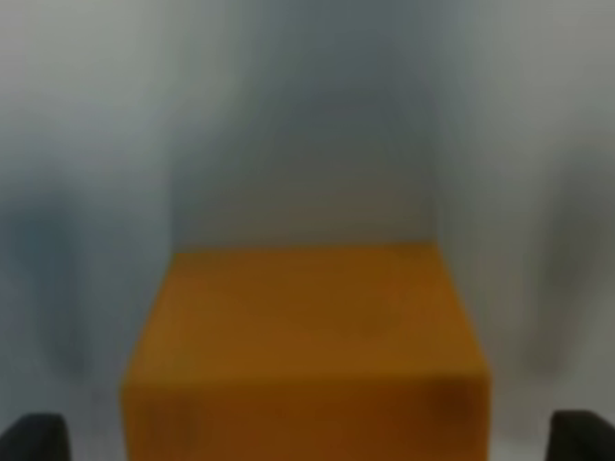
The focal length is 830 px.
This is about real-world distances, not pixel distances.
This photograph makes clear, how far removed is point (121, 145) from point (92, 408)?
1.97 inches

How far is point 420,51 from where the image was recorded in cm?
13.8

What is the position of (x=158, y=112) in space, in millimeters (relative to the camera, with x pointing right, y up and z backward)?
(-25, 20, -140)

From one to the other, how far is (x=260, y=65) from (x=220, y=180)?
21mm

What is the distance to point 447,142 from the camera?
0.142 metres

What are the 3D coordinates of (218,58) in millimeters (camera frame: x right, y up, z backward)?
(-15, 28, -138)

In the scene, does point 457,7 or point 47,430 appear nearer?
point 47,430

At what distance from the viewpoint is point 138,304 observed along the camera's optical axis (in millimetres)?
150

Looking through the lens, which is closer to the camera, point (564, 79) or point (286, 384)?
point (286, 384)

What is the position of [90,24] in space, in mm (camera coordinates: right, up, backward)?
(-35, 34, -136)

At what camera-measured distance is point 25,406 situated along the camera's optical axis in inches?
6.11

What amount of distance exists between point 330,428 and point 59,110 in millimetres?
73

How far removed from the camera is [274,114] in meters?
0.141

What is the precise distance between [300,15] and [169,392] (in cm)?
6.7

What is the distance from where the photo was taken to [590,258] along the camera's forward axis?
0.149 meters

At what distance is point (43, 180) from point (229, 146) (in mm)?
33

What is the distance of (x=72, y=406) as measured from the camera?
0.510 ft

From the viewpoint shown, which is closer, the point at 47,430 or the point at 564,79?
the point at 47,430

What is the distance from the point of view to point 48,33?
137 mm

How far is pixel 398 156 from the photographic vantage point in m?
0.143
